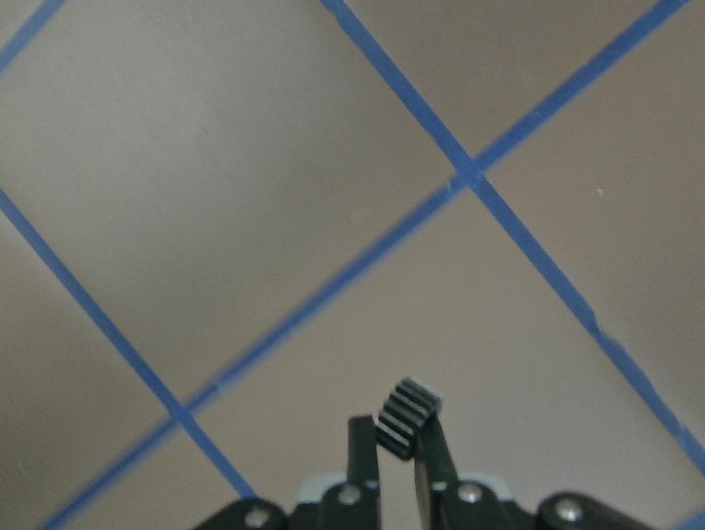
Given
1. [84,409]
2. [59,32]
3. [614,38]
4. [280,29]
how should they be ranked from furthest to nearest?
1. [84,409]
2. [59,32]
3. [280,29]
4. [614,38]

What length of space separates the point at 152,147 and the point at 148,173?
1.6 centimetres

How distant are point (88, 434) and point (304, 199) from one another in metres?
0.224

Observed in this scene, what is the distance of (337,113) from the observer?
0.999ft

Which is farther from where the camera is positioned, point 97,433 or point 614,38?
point 97,433

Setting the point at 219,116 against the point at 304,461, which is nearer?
the point at 219,116

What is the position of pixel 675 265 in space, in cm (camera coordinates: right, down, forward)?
(17.9, 0.0, 28.9)

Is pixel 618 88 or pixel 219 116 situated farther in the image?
pixel 219 116

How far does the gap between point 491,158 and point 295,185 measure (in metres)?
0.116

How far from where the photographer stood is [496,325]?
309 mm

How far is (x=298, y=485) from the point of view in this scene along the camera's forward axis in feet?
1.127

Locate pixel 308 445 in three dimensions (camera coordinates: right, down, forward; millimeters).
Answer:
(-28, 116, 338)

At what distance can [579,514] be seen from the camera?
0.102 m

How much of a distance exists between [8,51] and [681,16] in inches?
15.56

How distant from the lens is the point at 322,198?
313 millimetres

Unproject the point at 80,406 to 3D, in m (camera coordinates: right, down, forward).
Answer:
(-0.187, 0.097, 0.360)

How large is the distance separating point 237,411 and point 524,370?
0.183 metres

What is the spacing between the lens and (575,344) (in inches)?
11.96

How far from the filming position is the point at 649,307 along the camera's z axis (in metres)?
0.295

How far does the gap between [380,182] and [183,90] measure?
13.2cm

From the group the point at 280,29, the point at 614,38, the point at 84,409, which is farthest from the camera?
the point at 84,409

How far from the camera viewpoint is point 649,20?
10.75 inches

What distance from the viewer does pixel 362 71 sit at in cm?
29.9
